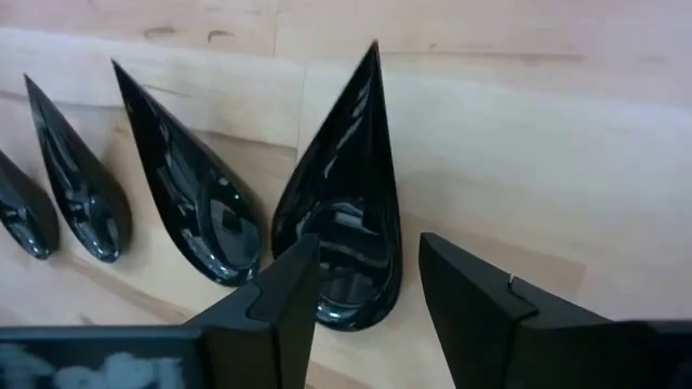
* **gripper tip distance to the pointed plate located at <205, 201>:** 7.5 cm
* **gripper tip distance to the glossy black teardrop plate located at <340, 203>:** 1.9 cm
